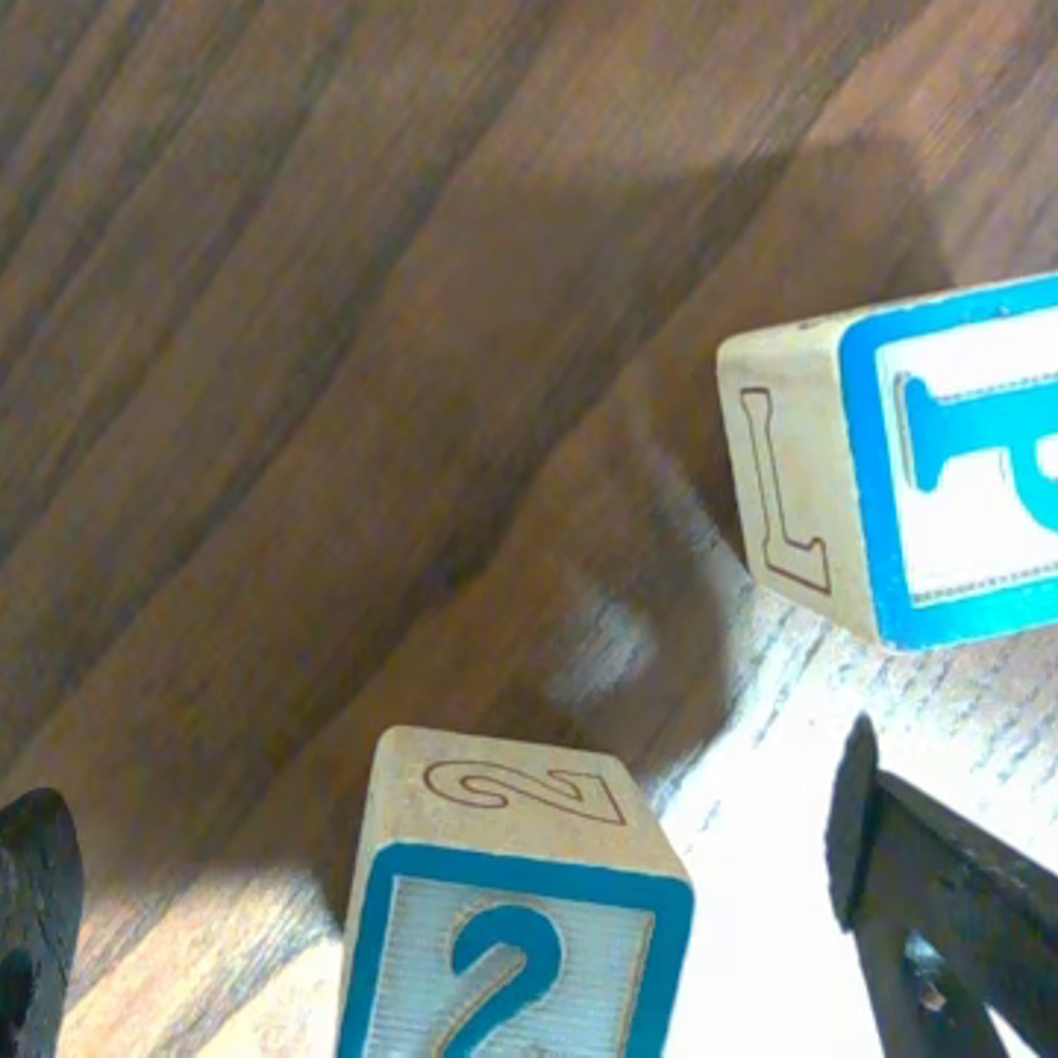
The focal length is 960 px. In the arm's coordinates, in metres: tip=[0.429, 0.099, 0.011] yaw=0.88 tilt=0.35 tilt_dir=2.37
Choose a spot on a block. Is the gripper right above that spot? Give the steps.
Block: at (962, 430)
Where the gripper would land: (444, 874)
Offset right in the picture ≈ 0.043 m
Offset up in the picture ≈ 0.044 m
Picture right, in the arm's axes = (cos(yaw), sin(yaw)) = (cos(0.88), sin(0.88)) = (0.637, 0.771)
Picture up, in the arm's axes = (-sin(yaw), cos(yaw)) = (-0.771, 0.637)
Move = offset right × picture right + offset up × picture up = 0.043 × (0.637, 0.771) + 0.044 × (-0.771, 0.637) = (-0.007, 0.061) m
Goal = tip + move = (0.429, 0.099) + (-0.007, 0.061) = (0.422, 0.160) m
Length of the move = √((-0.007)² + 0.061²) = 0.061 m
Lined up (within 0.02 m)? 0.061 ≥ 0.02, so no
